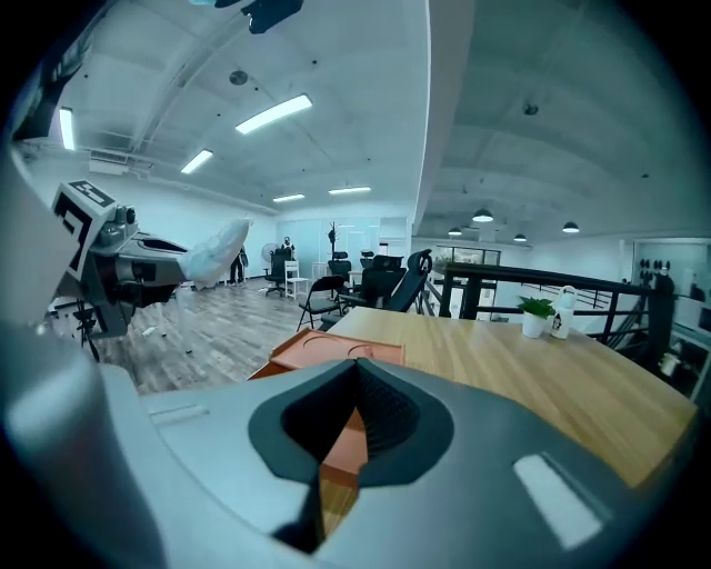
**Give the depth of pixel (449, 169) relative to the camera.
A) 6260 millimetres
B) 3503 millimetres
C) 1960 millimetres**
B

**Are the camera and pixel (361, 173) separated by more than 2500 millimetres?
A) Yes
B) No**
A

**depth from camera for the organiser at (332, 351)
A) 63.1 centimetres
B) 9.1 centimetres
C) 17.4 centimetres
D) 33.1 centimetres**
D

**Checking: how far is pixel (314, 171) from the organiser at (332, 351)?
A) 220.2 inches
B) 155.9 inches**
A

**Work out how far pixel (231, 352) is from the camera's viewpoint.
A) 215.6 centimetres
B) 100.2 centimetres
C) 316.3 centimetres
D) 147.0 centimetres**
D

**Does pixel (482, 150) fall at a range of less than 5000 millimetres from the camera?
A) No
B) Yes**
B

